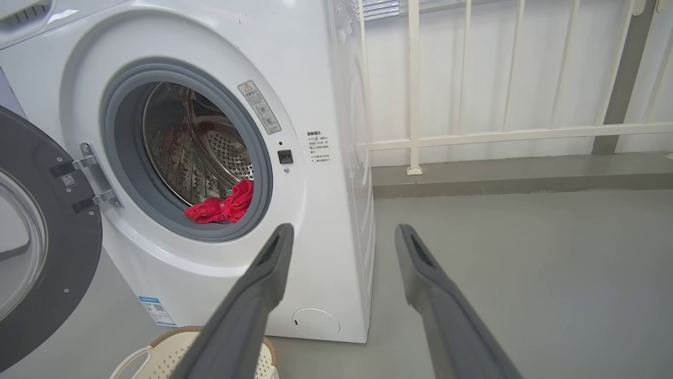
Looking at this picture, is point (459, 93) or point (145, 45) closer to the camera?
point (145, 45)

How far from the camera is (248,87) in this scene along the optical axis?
36.2 centimetres

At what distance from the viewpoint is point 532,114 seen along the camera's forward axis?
3.474ft

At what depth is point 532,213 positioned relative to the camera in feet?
2.870

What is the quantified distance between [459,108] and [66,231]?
1270mm

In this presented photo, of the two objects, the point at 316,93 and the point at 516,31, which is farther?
the point at 516,31

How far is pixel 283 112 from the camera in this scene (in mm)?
368

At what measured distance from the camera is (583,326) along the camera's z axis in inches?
20.11

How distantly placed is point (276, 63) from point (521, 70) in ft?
3.638

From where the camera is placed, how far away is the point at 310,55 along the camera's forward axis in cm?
31.6

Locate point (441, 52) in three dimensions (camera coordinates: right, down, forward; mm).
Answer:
(434, -557, 1024)

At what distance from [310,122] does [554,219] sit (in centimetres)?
92.1

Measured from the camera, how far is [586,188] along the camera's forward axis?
0.940m

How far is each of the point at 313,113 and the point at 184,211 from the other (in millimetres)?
373

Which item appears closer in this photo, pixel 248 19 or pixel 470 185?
pixel 248 19

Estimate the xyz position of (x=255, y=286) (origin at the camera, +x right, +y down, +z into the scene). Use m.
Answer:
(-0.021, 0.026, 0.068)

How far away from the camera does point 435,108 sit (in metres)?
1.121

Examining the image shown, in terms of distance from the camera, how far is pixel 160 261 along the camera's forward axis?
1.776ft

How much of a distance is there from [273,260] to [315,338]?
0.573 metres

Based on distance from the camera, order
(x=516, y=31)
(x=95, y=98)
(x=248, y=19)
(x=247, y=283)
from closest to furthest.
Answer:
(x=247, y=283), (x=248, y=19), (x=95, y=98), (x=516, y=31)

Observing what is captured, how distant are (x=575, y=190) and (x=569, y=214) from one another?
193 mm

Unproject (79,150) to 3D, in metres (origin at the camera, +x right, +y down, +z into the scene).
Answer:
(-0.481, -0.075, 0.463)

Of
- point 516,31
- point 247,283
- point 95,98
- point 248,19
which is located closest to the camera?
point 247,283
